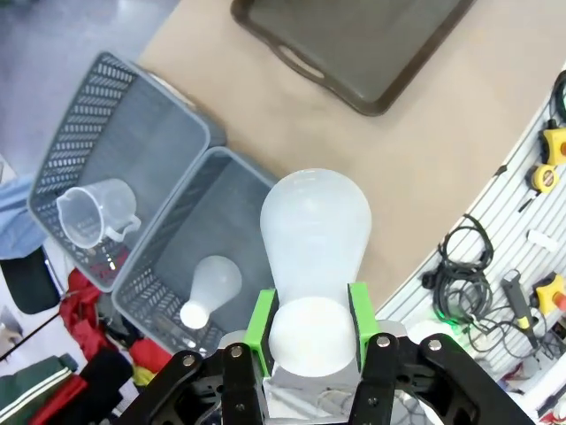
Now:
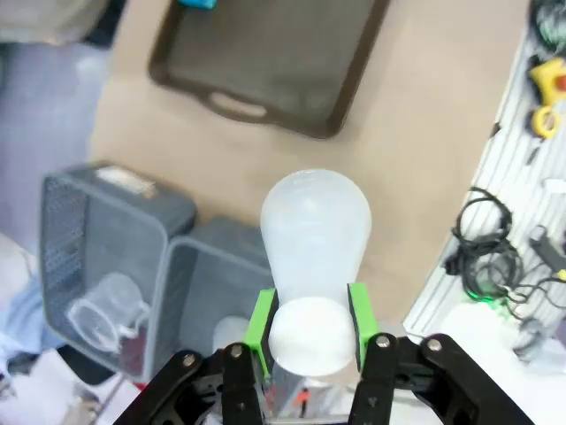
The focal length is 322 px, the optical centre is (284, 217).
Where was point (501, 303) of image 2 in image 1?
[464, 330]
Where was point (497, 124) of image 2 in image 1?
[504, 166]
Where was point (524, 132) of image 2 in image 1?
[524, 182]
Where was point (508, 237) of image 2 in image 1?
[484, 271]
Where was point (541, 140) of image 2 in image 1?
[537, 193]
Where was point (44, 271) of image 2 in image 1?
[53, 148]
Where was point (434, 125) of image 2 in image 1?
[458, 139]
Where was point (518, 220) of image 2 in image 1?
[497, 259]
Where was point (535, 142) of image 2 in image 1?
[531, 194]
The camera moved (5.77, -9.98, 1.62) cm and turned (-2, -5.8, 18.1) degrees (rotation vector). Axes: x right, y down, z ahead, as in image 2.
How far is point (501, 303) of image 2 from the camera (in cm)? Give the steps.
In image 1: (464, 330)
Lens distortion: too large to triangulate
Estimated depth: about 56.5 cm
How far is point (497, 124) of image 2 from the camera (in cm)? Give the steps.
In image 1: (504, 166)
Lens distortion: too large to triangulate
Estimated depth: about 50.1 cm
